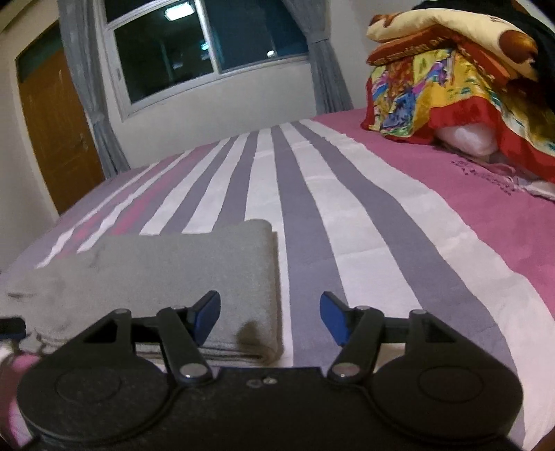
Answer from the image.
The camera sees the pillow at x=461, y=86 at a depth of 32.9 centimetres.
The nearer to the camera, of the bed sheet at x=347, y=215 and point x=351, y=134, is the bed sheet at x=347, y=215.
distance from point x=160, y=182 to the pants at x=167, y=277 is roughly 56.9 centimetres
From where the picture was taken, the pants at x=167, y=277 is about 26.9 centimetres away.
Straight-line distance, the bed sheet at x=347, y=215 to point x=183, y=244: 20.8 centimetres.
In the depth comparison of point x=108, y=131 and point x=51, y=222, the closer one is point x=108, y=131.
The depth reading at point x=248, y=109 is 187.5 centimetres.
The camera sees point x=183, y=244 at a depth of 31.8 centimetres.
